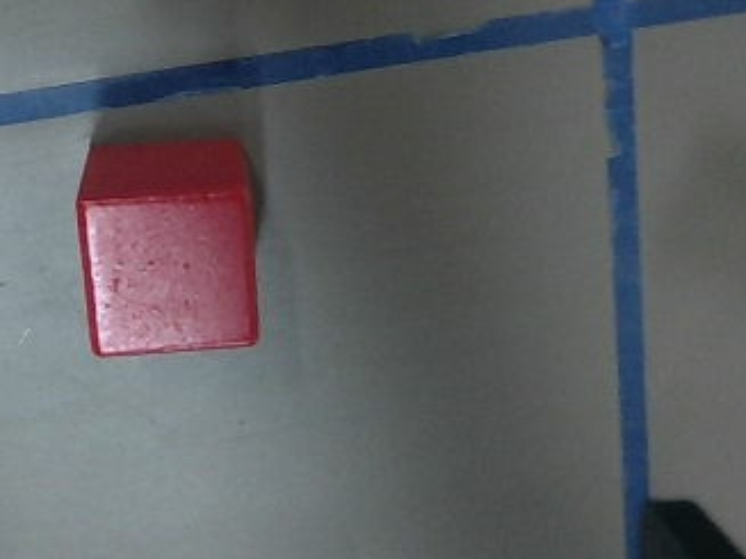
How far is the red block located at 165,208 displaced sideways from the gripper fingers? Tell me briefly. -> That's 1.2 inches left.
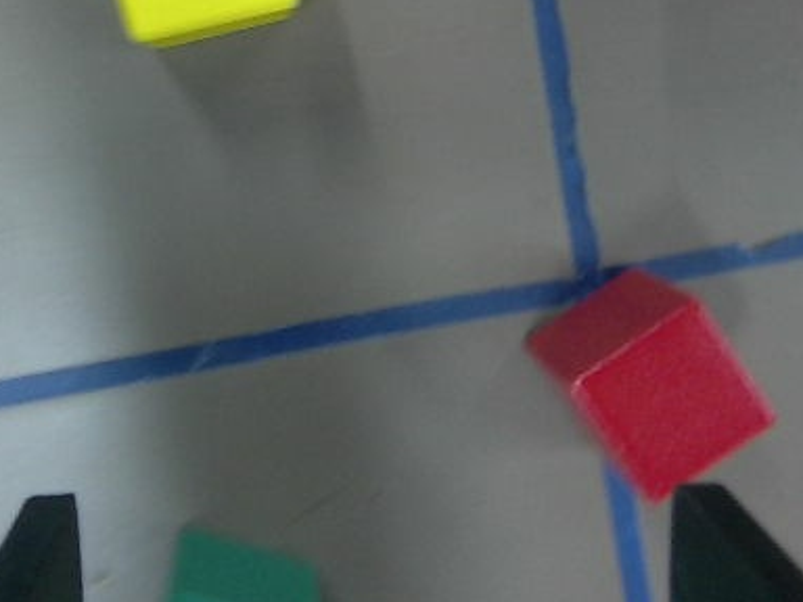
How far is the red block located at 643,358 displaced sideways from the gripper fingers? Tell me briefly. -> That's 3.6 inches right.
